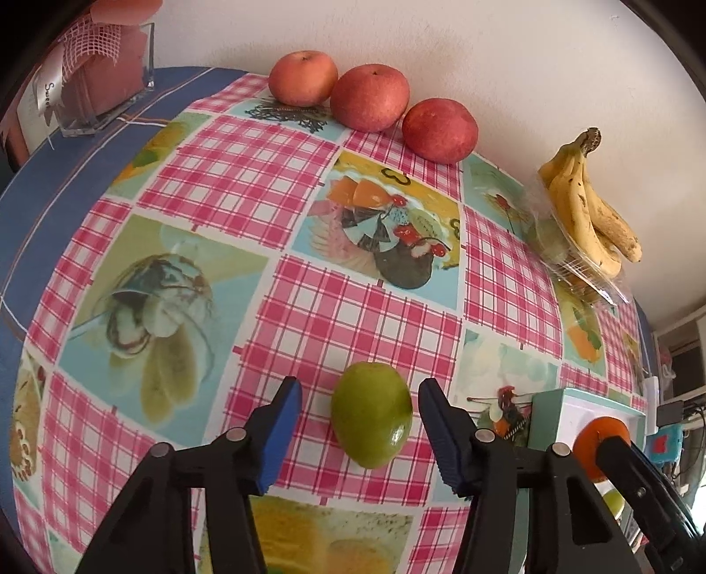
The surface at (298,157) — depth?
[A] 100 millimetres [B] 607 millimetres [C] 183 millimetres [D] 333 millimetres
C
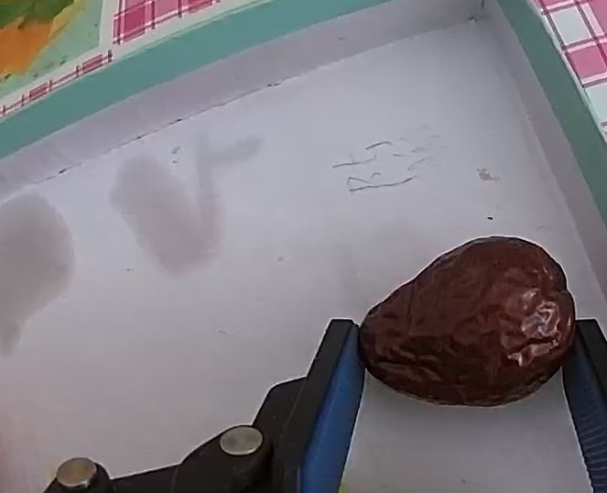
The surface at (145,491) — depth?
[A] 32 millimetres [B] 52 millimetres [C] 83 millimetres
C
